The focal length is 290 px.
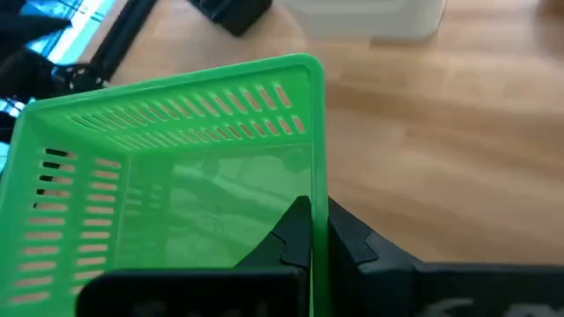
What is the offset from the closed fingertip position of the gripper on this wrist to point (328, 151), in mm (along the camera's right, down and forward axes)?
(38, -28, 228)

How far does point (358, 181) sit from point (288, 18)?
28.9 centimetres

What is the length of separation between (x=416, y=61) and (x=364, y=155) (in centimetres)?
12.8

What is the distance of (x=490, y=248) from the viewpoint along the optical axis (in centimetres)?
24.4

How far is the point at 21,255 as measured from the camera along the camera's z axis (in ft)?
0.48

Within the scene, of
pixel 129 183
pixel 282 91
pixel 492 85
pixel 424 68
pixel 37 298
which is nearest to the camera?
pixel 282 91

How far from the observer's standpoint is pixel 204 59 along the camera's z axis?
49.5 centimetres

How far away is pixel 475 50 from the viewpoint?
309mm

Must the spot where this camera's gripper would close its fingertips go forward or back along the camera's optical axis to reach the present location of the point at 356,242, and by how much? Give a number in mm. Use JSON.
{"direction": "back", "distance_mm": 39}

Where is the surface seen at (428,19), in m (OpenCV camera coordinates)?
(0.153, -0.152, 0.309)

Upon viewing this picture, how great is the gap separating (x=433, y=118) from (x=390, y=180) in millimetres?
80

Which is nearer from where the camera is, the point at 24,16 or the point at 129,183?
the point at 129,183

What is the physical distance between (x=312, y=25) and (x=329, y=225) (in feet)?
1.16

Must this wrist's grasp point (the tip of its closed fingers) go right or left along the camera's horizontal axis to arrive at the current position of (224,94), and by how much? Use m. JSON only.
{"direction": "left", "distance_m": 0.039}

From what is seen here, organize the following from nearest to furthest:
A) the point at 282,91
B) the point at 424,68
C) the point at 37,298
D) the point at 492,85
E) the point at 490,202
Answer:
the point at 282,91, the point at 37,298, the point at 490,202, the point at 492,85, the point at 424,68

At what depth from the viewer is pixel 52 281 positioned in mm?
157

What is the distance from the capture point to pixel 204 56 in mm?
497

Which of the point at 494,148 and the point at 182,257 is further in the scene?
the point at 494,148

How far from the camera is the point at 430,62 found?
326 millimetres

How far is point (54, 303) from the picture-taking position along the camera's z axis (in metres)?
0.16

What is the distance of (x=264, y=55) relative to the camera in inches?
17.21

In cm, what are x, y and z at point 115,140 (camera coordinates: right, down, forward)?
(-10.8, -1.2, 18.1)

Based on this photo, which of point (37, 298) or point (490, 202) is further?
point (490, 202)

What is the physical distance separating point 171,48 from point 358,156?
428mm

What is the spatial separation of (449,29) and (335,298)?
360 mm

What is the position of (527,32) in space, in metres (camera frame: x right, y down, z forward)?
(0.247, -0.132, 0.294)

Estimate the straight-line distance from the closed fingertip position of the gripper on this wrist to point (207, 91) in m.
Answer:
0.07
